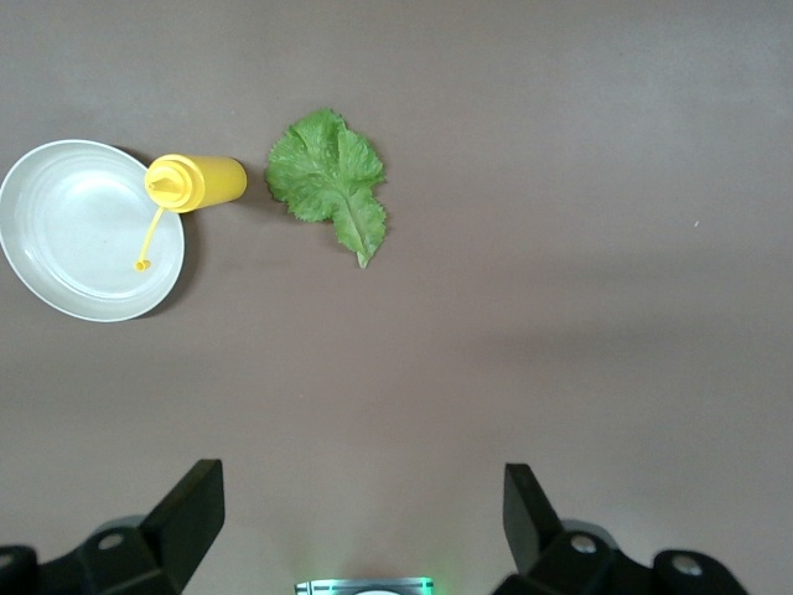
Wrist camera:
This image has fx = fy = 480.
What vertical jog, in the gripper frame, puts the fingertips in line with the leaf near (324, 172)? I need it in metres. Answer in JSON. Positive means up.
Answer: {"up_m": 0.154}
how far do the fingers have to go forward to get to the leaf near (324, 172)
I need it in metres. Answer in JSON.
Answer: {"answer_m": 0.372}
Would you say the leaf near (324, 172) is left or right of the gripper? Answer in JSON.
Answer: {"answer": "left"}
